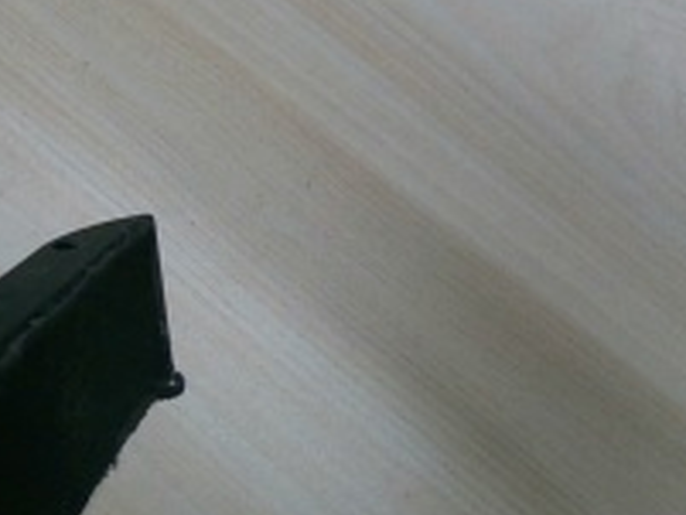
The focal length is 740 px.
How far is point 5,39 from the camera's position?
214 millimetres

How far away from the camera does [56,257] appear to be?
85 millimetres

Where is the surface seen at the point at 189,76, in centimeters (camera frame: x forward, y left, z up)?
(20.3, 4.0, 4.9)

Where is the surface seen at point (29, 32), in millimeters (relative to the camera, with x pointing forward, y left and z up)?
(213, 85, 62)

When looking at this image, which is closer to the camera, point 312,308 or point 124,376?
point 124,376

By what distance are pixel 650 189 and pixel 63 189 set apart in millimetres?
152

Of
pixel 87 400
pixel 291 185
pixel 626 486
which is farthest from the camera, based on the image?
pixel 291 185

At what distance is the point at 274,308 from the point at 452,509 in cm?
6.5

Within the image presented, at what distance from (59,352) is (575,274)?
133mm

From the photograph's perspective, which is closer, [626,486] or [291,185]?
[626,486]

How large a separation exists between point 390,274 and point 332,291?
0.015 m

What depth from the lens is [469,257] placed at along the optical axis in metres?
0.184

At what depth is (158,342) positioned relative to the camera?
0.307 ft

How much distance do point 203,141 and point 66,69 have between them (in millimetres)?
44

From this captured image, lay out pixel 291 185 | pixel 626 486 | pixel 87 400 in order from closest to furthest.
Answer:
pixel 87 400, pixel 626 486, pixel 291 185

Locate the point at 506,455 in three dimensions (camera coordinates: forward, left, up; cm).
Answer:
(17.9, -4.0, -4.8)

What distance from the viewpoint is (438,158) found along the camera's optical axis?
0.188m

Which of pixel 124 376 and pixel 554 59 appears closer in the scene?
pixel 124 376

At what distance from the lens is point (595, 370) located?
6.94 inches

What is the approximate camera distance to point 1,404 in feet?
0.225

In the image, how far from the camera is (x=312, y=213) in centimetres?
19.3

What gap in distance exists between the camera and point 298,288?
19.2 cm
